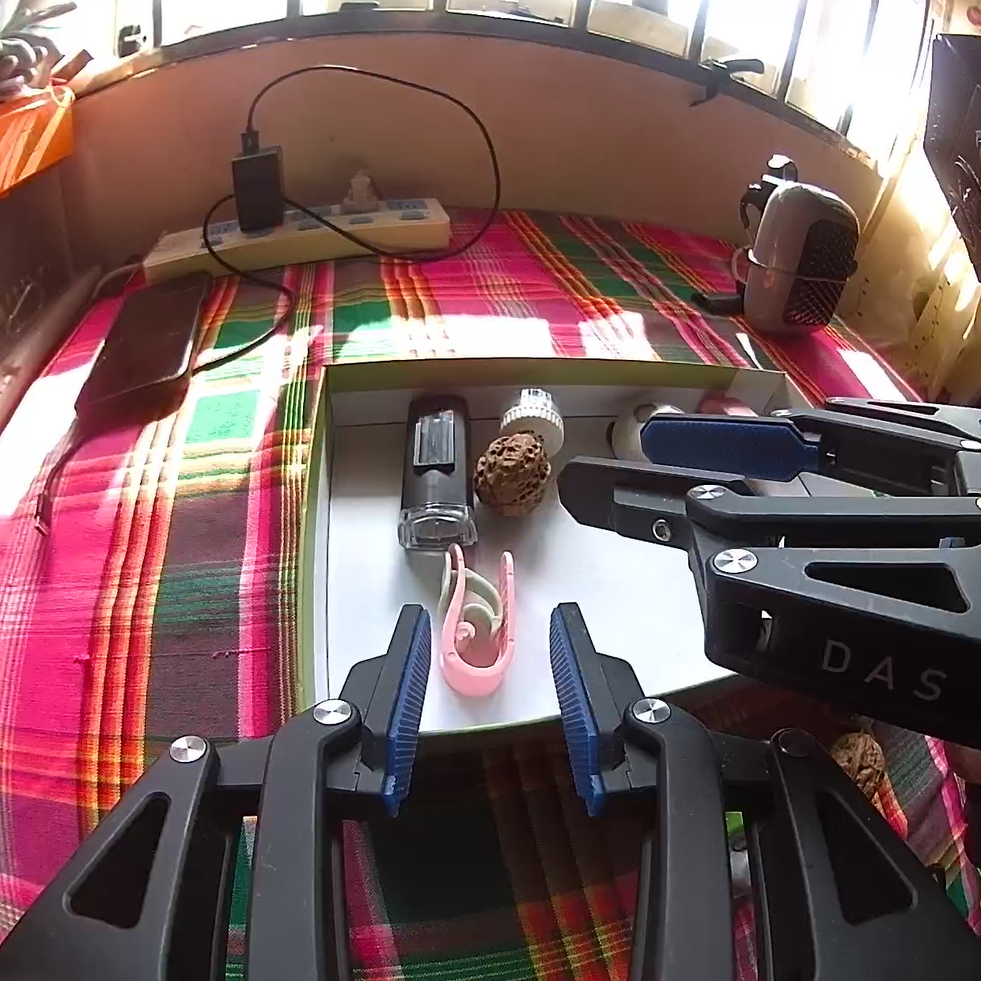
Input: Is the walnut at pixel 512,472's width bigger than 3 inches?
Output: nope
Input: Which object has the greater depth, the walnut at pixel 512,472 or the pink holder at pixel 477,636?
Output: the walnut
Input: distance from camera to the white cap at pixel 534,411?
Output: around 7.6 inches
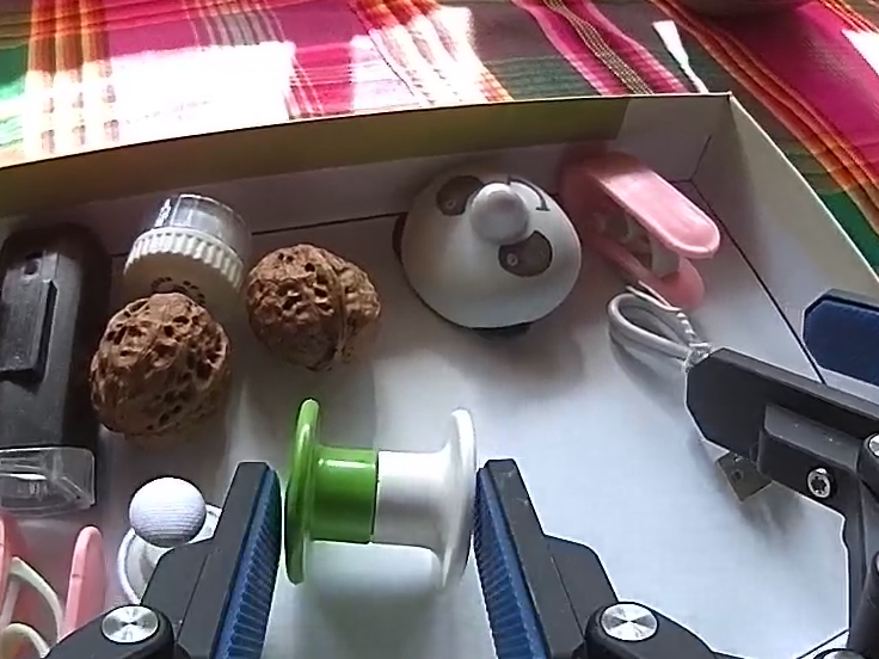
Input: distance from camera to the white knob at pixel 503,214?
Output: around 6.6 inches
